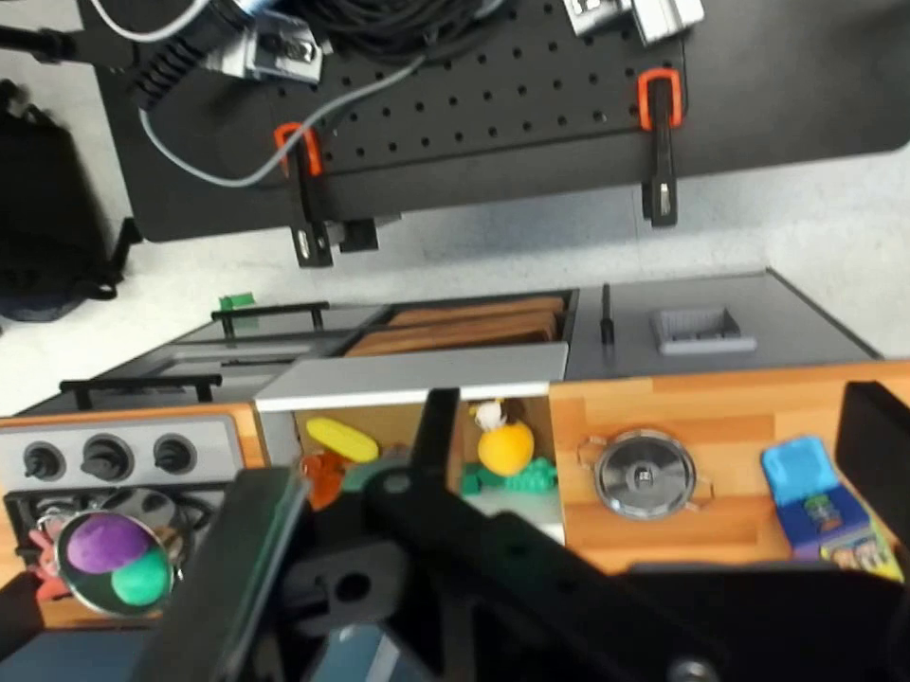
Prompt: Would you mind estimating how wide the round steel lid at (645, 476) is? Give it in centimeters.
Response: Roughly 9.9 centimeters.

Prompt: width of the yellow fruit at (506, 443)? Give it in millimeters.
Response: About 62 millimeters.

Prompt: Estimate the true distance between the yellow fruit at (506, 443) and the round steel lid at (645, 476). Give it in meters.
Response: Approximately 0.158 meters.

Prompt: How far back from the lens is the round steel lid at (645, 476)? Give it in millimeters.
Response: Approximately 715 millimeters.

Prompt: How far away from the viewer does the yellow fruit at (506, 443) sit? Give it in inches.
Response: 30.4 inches from the camera.

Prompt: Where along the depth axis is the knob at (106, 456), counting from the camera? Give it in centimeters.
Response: Approximately 76.0 centimeters.

